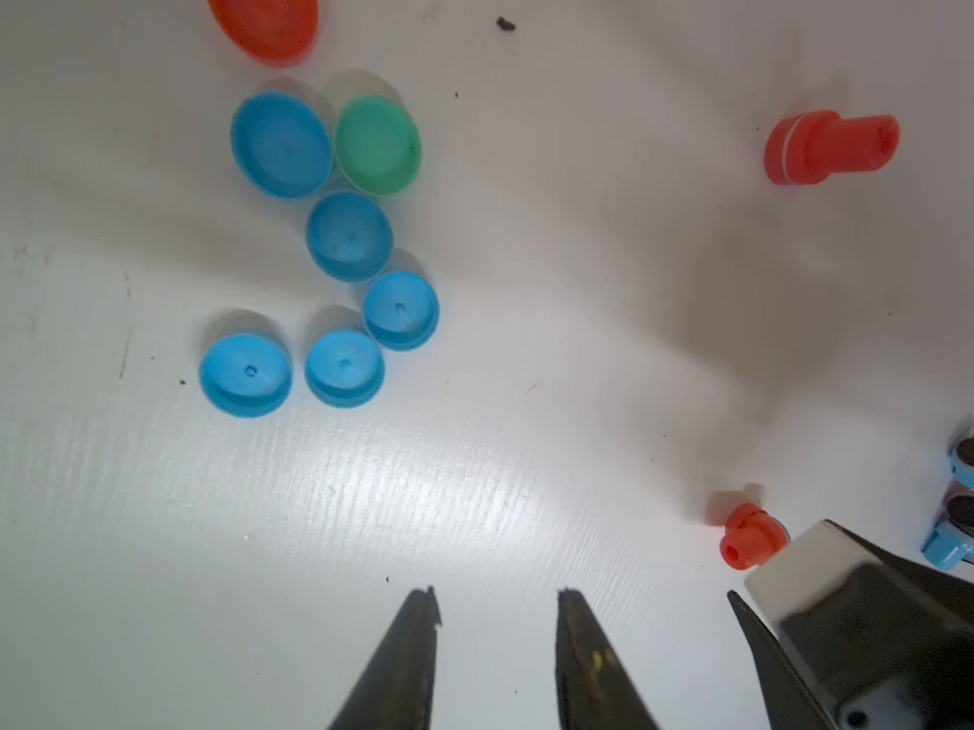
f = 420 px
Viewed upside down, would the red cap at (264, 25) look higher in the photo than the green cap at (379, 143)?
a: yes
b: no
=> b
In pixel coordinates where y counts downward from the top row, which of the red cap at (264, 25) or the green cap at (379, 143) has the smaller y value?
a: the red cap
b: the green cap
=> a
